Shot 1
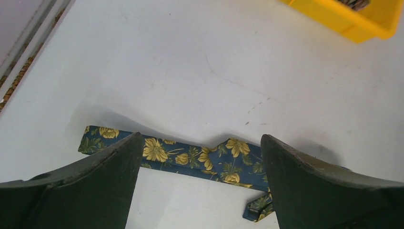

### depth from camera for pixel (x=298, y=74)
15.3 inches

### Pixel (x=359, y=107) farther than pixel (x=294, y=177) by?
12.3 inches

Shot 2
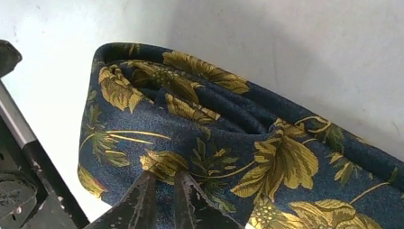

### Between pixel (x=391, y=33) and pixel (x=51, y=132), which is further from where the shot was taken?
pixel (x=51, y=132)

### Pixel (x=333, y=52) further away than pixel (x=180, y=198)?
yes

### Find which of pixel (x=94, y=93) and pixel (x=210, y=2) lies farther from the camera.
pixel (x=210, y=2)

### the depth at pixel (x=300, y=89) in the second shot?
6.2 inches

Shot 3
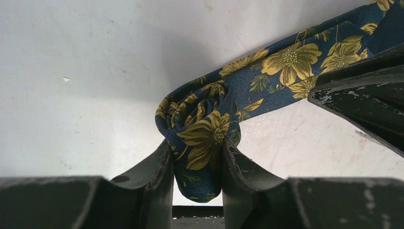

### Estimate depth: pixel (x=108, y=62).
6.2 inches

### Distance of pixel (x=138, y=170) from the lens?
3.2 inches

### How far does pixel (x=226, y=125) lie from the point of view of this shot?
5.0 inches

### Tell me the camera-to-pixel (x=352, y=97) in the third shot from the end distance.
16.0 inches

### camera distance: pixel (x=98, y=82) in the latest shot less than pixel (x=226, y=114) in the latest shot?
no

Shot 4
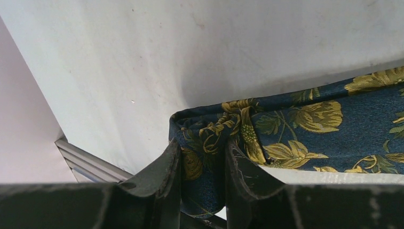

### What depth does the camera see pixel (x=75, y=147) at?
17.4 inches

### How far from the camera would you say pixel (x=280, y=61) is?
5.1 inches

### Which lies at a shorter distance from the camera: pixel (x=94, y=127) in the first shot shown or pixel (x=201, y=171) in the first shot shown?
pixel (x=94, y=127) in the first shot shown

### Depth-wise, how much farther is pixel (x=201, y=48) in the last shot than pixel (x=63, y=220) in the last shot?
5.0 inches

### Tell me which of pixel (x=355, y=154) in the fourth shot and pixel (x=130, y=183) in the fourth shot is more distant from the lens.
pixel (x=355, y=154) in the fourth shot

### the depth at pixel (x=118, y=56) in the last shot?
8.6 inches

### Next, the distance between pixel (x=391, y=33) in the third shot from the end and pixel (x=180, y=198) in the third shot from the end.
3.5 inches

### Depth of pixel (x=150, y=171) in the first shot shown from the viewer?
12.7 inches

